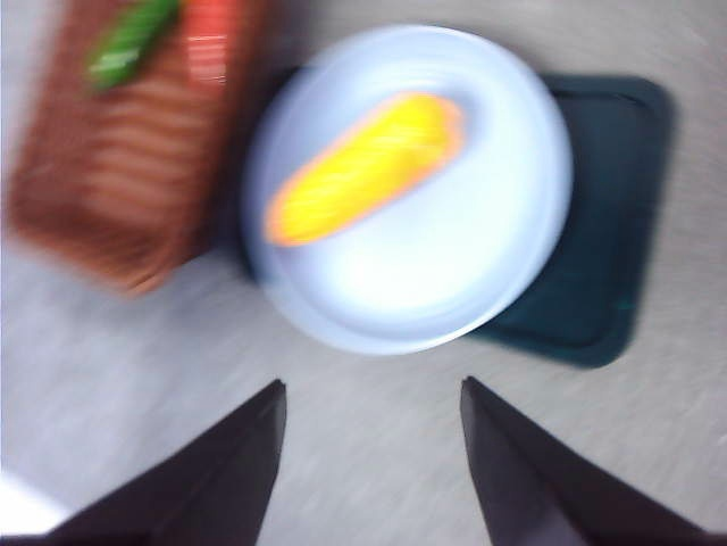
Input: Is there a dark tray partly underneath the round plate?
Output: Yes, there is.
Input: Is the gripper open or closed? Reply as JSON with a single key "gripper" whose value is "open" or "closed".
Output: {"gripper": "open"}
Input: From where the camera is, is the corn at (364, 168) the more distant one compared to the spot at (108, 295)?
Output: No.
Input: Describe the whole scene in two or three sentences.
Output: A blurry view from above shows a pale round plate holding a yellow item that looks like corn, with a dark tray partly beneath it. To the upper left is a brown basket containing a green item and a red item. Two black gripper fingers reach in from the bottom edge over a grey surface.
